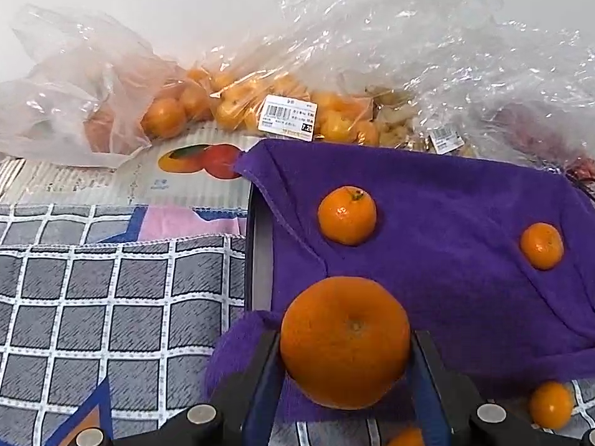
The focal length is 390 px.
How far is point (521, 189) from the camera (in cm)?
35.1
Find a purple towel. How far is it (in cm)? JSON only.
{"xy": [508, 324], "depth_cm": 27.2}
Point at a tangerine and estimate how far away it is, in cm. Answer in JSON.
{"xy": [346, 332], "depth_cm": 10.1}
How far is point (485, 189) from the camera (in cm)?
35.2
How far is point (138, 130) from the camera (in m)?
0.286
